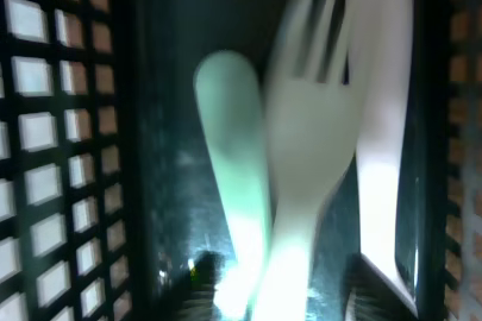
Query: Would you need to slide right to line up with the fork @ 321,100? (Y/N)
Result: Y
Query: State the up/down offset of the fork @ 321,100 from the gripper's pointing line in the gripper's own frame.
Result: 3.0 cm up
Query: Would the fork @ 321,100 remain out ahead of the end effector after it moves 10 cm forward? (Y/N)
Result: N
